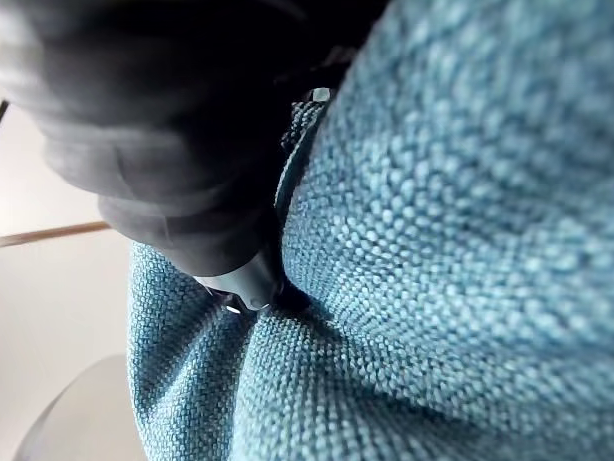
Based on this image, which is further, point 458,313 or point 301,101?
point 301,101

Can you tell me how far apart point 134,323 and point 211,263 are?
0.135 feet

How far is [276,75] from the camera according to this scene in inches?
2.05

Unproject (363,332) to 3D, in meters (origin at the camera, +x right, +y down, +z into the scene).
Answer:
(0.015, 0.027, 0.078)

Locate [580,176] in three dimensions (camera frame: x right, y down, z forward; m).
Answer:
(0.034, -0.007, 0.039)

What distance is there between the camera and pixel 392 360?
74mm

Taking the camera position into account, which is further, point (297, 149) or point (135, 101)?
point (297, 149)

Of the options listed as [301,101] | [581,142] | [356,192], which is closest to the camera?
[581,142]

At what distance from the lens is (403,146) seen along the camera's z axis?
0.149ft

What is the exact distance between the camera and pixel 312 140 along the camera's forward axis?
77 mm

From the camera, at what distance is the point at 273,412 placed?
0.248ft

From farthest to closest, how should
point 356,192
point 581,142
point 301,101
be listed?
point 301,101 > point 356,192 > point 581,142

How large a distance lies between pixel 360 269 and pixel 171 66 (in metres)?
0.054

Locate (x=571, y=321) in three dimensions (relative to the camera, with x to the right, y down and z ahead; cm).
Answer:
(3.8, 1.3, 4.3)

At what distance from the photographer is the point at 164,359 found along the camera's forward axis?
0.096 meters

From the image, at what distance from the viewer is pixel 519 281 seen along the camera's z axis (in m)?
0.053

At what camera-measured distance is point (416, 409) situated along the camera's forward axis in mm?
68

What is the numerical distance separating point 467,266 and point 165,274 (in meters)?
0.084

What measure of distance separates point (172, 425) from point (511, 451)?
0.089 meters

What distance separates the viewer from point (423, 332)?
6.7cm

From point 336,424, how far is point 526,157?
0.066 meters

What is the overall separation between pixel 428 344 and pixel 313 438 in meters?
0.034
